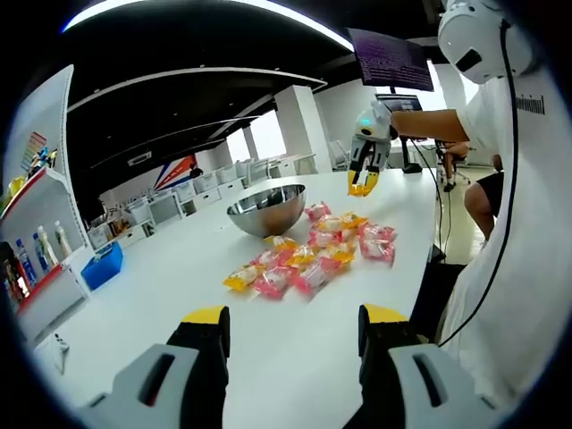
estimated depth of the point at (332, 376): 123 millimeters
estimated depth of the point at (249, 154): 5400 millimeters
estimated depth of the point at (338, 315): 194 millimeters
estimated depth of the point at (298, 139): 4267 millimeters
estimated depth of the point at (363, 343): 81 millimeters
